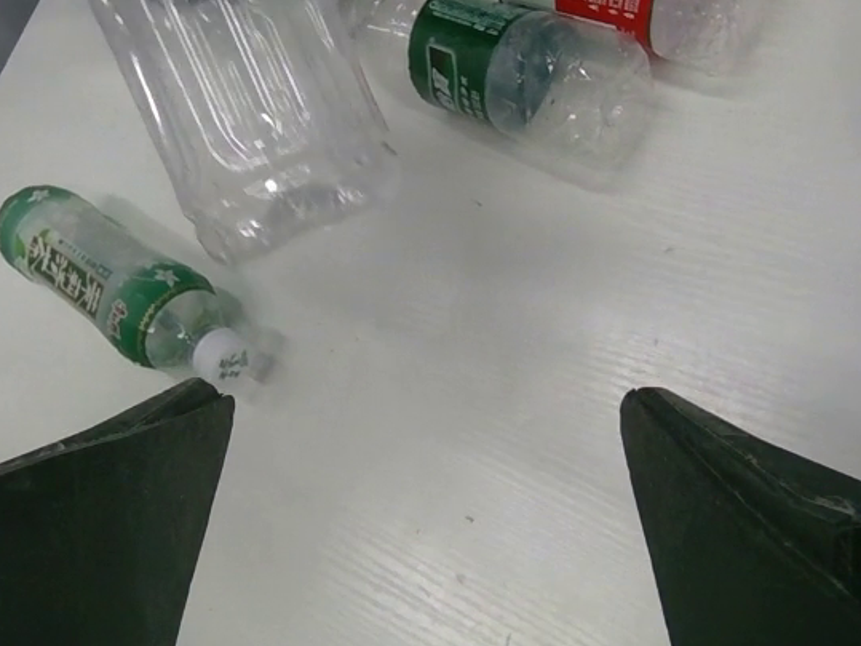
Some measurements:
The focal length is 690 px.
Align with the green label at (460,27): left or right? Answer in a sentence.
With the gripper as reference, the green label at (460,27) sits to the right.
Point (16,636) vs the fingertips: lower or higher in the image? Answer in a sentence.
Point (16,636) is lower in the image.
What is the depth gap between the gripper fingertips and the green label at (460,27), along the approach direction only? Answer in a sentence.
For the fingertips to be even with the green label at (460,27), the arm must advance 253 mm.
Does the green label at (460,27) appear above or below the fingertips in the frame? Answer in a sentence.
The green label at (460,27) appears above the fingertips in the frame.
